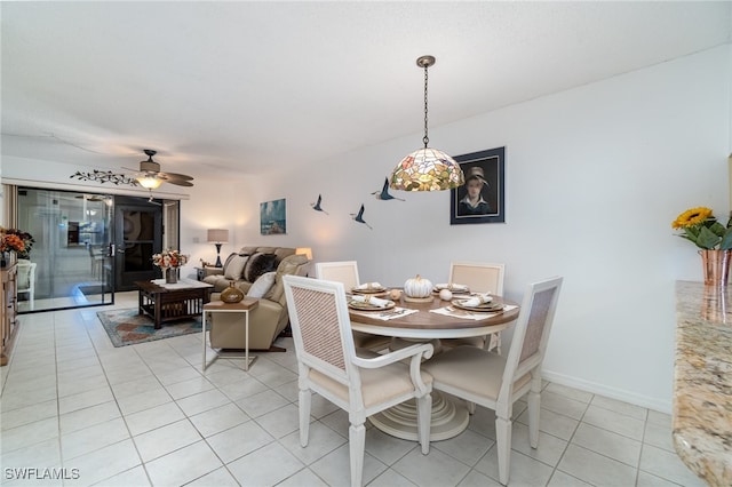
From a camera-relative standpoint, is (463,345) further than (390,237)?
No

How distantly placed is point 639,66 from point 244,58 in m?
2.77

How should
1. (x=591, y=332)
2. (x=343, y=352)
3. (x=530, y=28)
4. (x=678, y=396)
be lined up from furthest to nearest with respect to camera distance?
1. (x=591, y=332)
2. (x=530, y=28)
3. (x=343, y=352)
4. (x=678, y=396)

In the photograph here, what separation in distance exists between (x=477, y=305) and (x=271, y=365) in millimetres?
2014

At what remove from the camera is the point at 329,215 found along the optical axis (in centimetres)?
475

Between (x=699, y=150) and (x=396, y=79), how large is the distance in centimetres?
208

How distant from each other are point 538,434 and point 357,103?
2.80m

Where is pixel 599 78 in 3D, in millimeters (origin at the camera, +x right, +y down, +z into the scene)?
(1761, -1244, 2391)

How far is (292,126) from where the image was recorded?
3465mm

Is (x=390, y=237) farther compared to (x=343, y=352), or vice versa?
(x=390, y=237)

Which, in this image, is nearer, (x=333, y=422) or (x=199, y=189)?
(x=333, y=422)

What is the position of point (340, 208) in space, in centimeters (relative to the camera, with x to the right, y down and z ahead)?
(-37, -50, 456)

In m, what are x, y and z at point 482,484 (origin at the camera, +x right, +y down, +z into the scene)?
(0.56, 1.17, 1.54)

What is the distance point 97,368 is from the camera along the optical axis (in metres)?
2.80

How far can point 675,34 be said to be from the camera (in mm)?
1900

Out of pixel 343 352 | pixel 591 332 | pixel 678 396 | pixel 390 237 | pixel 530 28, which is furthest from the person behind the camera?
pixel 390 237

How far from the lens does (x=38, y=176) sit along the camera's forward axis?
488 centimetres

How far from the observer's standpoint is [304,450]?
5.82ft

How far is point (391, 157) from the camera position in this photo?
387cm

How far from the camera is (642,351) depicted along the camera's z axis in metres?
2.27

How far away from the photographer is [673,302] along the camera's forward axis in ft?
7.06

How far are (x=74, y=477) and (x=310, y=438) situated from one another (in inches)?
45.2

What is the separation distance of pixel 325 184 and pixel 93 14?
321 centimetres
